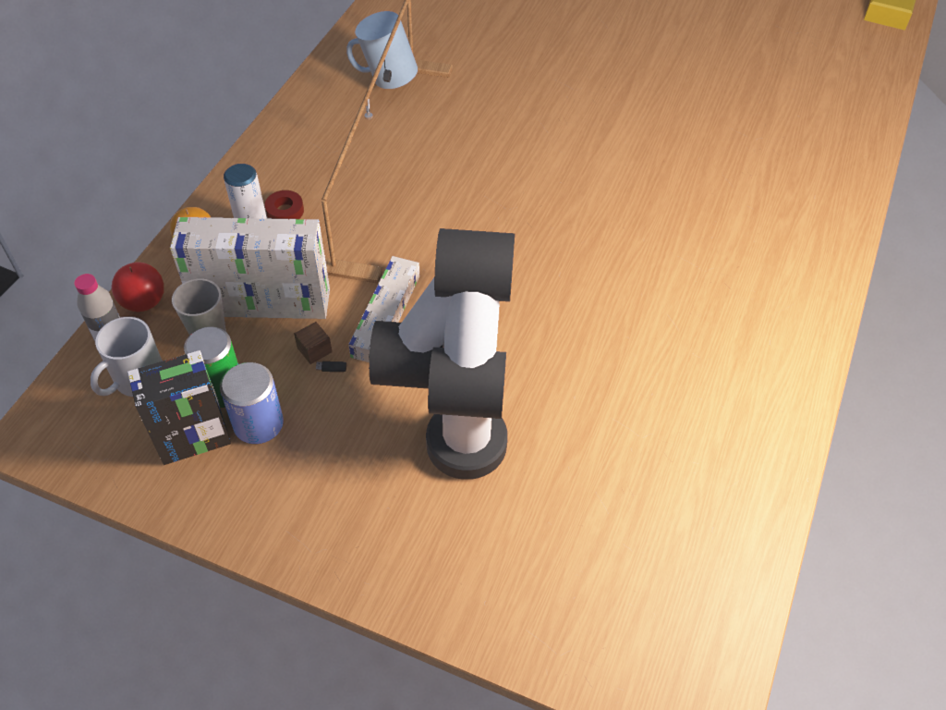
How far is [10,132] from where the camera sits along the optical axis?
3.183 metres

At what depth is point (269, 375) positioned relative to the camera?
1382mm

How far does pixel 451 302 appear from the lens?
1273 millimetres

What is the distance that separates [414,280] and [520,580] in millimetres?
538

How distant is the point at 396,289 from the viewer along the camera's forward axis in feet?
5.167

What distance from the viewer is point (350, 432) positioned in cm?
145.8

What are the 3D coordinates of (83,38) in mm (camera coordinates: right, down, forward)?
(-1379, -1120, 3479)

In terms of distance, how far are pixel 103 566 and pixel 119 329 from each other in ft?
3.426

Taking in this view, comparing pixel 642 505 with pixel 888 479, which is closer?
pixel 642 505

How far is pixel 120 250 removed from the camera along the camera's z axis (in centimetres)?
288.8

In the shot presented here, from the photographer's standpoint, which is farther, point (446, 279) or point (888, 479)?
point (888, 479)

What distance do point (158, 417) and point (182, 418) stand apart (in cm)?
3.4

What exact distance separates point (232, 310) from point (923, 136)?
8.472 feet

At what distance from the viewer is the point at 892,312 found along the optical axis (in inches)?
109.72

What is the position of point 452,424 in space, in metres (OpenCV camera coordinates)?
(-0.029, 0.096, 1.350)

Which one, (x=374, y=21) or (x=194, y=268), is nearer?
(x=194, y=268)

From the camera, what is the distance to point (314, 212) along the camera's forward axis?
1.724 metres
